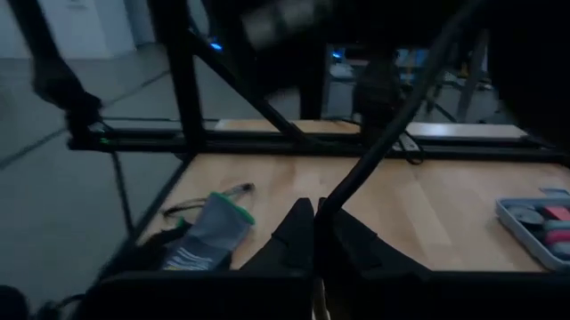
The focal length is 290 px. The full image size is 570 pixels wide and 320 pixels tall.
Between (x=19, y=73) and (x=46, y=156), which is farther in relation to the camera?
(x=19, y=73)

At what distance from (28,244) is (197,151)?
1.422 m

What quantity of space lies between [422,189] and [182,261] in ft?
1.263

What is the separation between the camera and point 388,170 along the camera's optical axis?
1.750 feet

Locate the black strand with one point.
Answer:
[391, 124]

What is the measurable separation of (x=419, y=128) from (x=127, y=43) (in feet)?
19.002

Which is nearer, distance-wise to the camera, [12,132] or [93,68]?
[12,132]

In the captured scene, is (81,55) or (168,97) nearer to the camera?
(168,97)

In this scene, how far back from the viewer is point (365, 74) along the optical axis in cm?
50.0

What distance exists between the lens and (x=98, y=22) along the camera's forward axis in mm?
4571

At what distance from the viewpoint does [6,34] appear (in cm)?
418.1

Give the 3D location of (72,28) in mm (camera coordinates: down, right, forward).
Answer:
(-2138, -3442, 4563)

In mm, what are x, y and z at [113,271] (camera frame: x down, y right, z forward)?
(111, -176, 288)

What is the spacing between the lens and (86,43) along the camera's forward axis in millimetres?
4684

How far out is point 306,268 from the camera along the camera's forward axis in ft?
0.192

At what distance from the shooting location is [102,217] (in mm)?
1576

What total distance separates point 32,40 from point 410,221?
688 mm

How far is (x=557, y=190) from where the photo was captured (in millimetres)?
436
